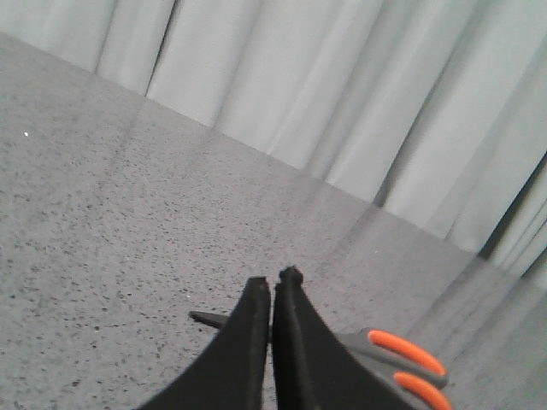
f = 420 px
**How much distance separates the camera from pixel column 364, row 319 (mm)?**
352 millimetres or so.

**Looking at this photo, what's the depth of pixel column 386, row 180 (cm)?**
72.1 centimetres, roughly.

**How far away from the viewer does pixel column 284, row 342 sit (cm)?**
Close to 9.1 centimetres.

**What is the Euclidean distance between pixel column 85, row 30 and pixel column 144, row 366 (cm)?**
~50.2 centimetres

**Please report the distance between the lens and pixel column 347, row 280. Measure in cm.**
40.0 centimetres from the camera.

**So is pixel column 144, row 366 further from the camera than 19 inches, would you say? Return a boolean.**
False

